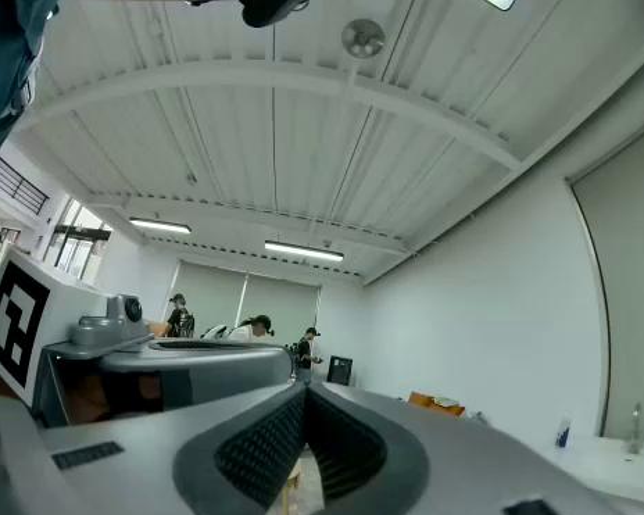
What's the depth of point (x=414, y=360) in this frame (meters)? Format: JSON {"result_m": 2.134}
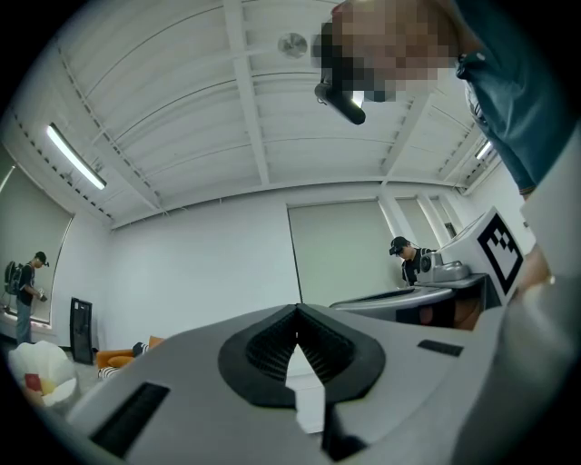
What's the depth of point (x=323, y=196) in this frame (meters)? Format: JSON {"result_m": 1.734}
